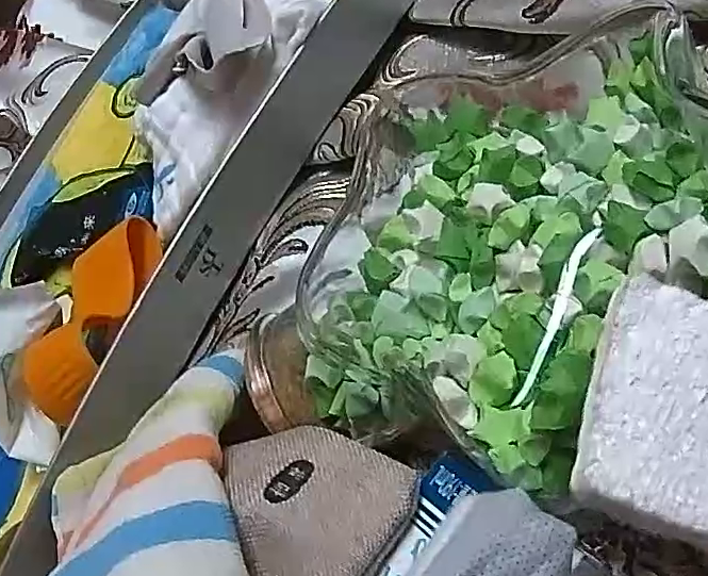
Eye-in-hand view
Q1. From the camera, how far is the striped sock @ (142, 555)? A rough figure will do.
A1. 175 millimetres.

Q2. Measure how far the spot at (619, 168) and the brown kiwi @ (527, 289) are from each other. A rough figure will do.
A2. I can't see the brown kiwi here.

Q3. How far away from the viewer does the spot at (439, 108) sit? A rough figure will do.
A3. 253 millimetres.

